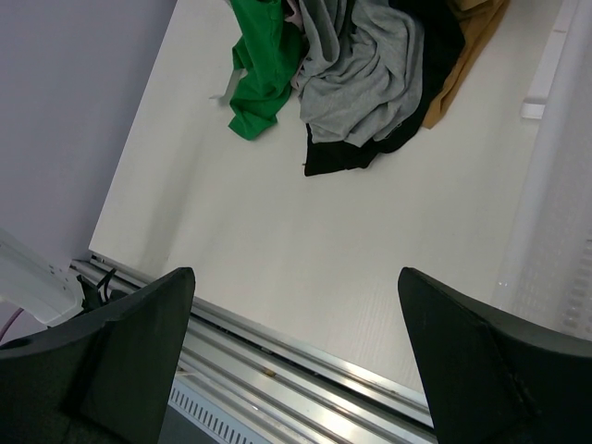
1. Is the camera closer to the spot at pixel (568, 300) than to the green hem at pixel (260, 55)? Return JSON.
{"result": true}
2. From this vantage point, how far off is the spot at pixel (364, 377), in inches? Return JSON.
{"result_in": 16.1}
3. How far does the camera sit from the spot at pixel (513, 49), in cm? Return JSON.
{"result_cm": 40.6}
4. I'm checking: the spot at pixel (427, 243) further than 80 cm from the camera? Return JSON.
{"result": false}
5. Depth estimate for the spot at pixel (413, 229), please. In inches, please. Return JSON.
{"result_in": 16.5}
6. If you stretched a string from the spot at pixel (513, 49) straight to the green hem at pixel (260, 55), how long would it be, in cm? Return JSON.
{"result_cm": 30.7}
